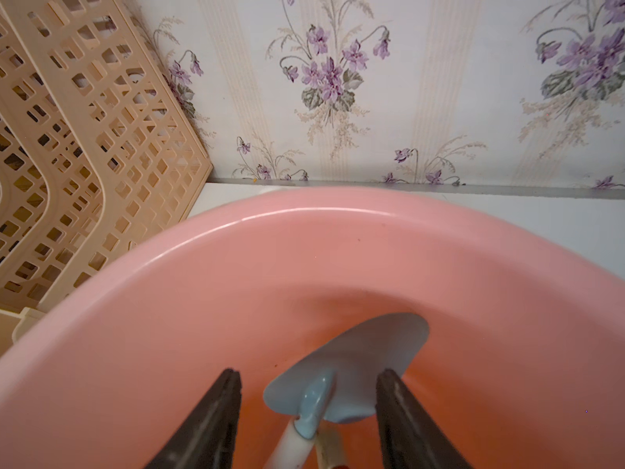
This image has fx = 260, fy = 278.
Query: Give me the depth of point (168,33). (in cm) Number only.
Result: 28.0
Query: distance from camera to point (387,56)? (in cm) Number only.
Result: 26.0
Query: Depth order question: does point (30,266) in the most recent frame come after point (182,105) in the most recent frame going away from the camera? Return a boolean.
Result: false
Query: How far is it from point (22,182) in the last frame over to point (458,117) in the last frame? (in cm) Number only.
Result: 51.4
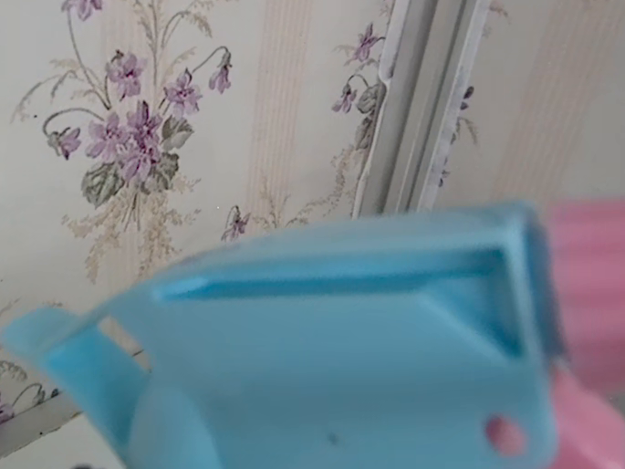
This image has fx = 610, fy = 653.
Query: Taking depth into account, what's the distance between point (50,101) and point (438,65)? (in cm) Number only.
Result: 27.2
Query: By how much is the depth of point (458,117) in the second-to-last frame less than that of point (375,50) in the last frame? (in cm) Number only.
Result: 13.9
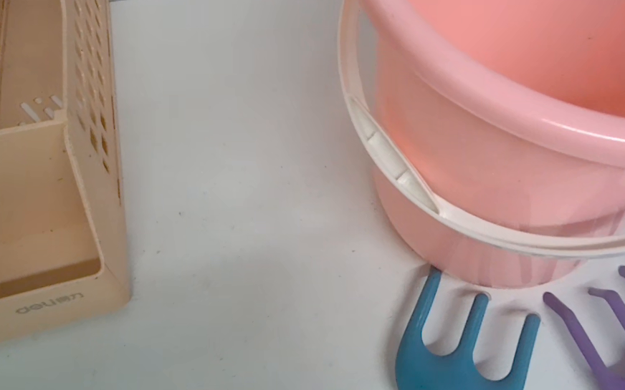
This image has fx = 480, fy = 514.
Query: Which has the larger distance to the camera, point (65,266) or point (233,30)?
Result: point (233,30)
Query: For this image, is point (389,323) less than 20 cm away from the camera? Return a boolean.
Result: false
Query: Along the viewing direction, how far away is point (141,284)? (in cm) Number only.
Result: 32.1
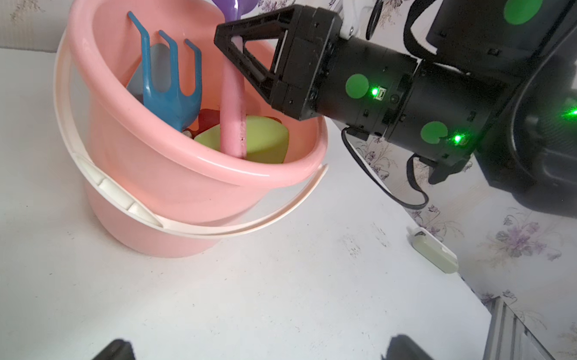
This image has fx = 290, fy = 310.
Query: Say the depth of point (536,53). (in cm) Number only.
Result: 15.8
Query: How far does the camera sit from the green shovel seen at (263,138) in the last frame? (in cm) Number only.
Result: 30.1
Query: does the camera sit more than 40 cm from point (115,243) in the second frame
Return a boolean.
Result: false
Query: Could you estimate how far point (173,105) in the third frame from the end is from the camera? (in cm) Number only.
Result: 32.3
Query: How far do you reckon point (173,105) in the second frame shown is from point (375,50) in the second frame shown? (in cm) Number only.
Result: 16.7
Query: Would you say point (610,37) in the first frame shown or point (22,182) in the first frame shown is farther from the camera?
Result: point (22,182) in the first frame shown
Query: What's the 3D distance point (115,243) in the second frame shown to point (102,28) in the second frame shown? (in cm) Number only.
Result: 11.7
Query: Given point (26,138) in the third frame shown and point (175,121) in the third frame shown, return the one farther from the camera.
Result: point (175,121) in the third frame shown
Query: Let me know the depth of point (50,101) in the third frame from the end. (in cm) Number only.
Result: 26.7
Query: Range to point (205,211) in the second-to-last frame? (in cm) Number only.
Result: 34.8
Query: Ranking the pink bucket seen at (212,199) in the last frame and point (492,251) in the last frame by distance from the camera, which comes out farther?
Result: point (492,251) in the last frame
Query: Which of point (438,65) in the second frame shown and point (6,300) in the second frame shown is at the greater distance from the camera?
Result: point (438,65) in the second frame shown
